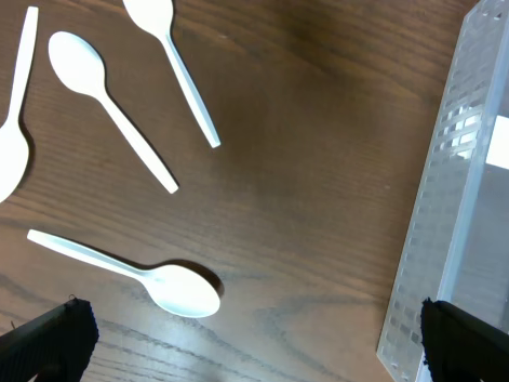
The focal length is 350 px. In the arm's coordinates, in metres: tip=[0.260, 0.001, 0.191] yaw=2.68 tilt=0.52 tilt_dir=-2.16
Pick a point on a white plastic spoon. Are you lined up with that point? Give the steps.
White plastic spoon: pixel (3, 158)
Going straight down, the gripper lands at: (235, 249)
Gap right in the image ≈ -0.189 m
Gap up in the image ≈ 0.071 m
Image right, in the arm's axes = (cos(yaw), sin(yaw)) = (cos(2.68), sin(2.68)) = (-0.895, 0.445)
Image up, in the arm's axes = (-sin(yaw), cos(yaw)) = (-0.445, -0.895)
Move = gap right × image right + gap up × image up = -0.189 × (-0.895, 0.445) + 0.071 × (-0.445, -0.895) = (0.138, -0.148) m
New position = tip + move = (0.260, 0.001) + (0.138, -0.148) = (0.398, -0.147) m
Length of the move = √(0.138² + (-0.148)²) = 0.202 m
Lined up (within 0.02 m)? 0.202 ≥ 0.02, so no
